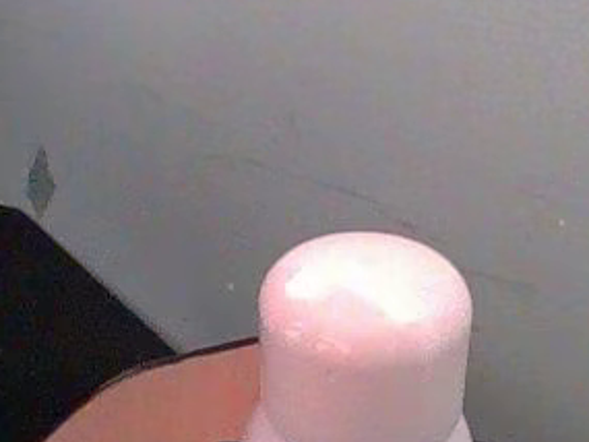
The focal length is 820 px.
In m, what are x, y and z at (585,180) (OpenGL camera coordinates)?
(0.121, 0.017, -0.335)

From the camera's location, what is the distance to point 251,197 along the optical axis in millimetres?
532

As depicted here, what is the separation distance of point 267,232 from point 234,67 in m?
0.109

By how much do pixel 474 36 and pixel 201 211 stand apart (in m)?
0.273

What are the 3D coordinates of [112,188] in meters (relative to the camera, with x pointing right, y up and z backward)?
(-0.154, 0.027, -0.696)

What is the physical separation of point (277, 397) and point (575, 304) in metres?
0.251

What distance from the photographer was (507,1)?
35.2 centimetres

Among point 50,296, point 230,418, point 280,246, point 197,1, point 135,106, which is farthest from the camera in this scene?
point 50,296

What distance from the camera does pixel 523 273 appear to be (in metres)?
0.367

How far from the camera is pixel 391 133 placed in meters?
0.422

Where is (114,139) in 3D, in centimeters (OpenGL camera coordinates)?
(-14.9, 6.8, -67.8)

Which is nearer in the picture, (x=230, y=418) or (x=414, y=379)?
(x=414, y=379)

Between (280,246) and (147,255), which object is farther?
(147,255)

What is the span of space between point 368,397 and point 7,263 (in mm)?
677

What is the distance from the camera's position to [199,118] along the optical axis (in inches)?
22.43

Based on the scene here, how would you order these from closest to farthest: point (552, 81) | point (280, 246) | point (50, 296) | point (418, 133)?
1. point (552, 81)
2. point (418, 133)
3. point (280, 246)
4. point (50, 296)

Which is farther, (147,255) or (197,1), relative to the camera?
(147,255)

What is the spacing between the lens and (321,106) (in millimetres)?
463

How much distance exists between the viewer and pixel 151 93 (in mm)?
619

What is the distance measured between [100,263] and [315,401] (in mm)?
639

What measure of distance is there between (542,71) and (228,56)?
0.797 ft

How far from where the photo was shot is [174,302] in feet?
2.089

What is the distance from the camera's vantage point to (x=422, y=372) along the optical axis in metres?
0.120
